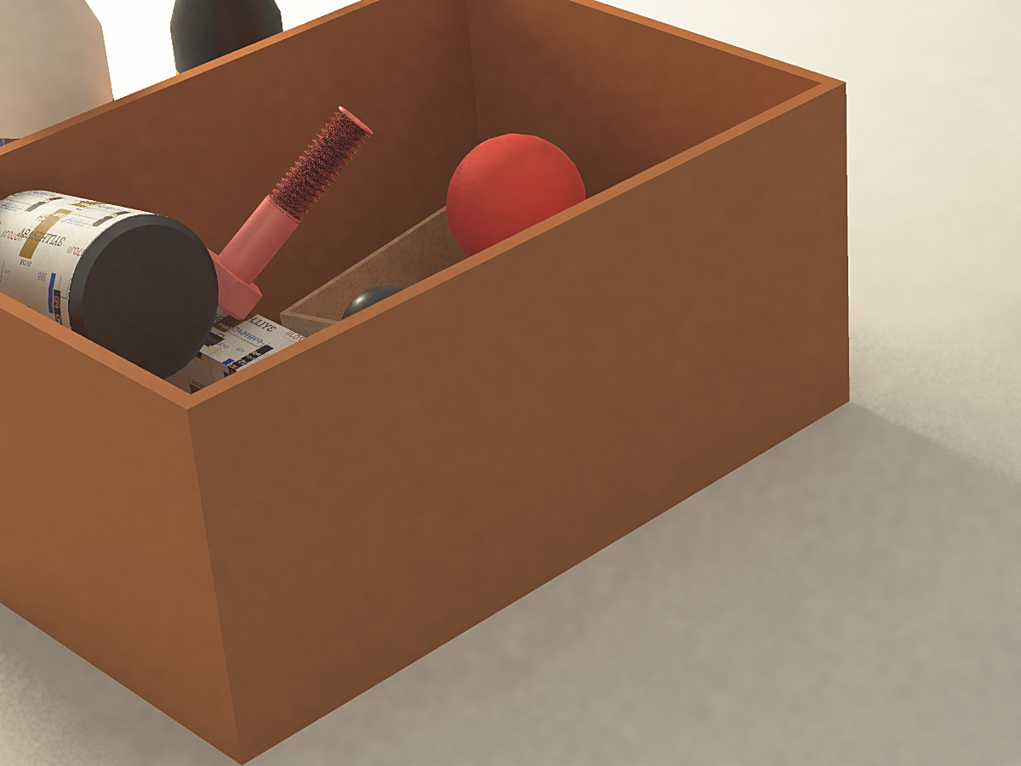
The camera sees the can at (111,276) at a depth of 1141 mm.
The bolt at (282,214) lies at roughly 1208 mm from the camera.
In this photo, of the point at (762,420) and the point at (209,559), the more distant one is the point at (762,420).
From the lens, the point at (119,648) is about 1143 mm away.
The distance of the point at (784,346) from the bolt at (282,214) is about 246 mm.
From the lens, the point at (436,420) is about 1113 mm away.
In camera coordinates, the point at (784,346) has a depth of 1264 mm.
